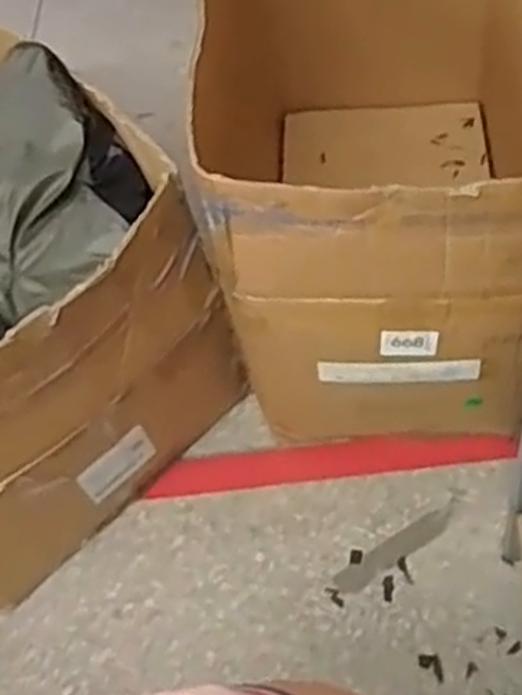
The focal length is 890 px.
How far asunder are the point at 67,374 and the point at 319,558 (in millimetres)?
476

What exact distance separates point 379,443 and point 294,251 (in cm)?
44.8

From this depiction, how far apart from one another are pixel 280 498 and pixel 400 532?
18.3 centimetres

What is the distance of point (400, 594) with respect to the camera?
125.9 centimetres

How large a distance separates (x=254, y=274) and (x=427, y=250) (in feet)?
0.666

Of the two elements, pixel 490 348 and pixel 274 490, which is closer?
pixel 490 348

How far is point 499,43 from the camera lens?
1.475m

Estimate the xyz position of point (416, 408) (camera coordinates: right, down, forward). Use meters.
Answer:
(0.217, 0.083, 1.252)

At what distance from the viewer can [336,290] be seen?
1.042 meters

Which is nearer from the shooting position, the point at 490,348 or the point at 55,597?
the point at 490,348

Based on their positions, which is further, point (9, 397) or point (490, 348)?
point (490, 348)

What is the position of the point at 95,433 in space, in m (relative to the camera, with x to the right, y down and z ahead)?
(-0.194, 0.097, 1.149)

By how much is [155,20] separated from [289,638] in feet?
4.258

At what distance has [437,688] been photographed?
1.200 meters

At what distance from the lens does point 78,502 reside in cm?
124.0

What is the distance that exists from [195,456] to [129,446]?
0.652ft

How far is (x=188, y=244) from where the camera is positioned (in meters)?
1.083

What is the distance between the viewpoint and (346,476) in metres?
1.370

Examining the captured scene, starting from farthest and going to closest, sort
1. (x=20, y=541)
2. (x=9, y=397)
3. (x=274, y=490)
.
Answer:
(x=274, y=490) > (x=20, y=541) > (x=9, y=397)

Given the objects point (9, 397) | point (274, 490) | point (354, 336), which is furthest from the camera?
point (274, 490)

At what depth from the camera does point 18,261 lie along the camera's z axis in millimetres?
1050

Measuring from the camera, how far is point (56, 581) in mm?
1343

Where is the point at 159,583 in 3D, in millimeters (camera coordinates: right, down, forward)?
(-131, 312, 1322)
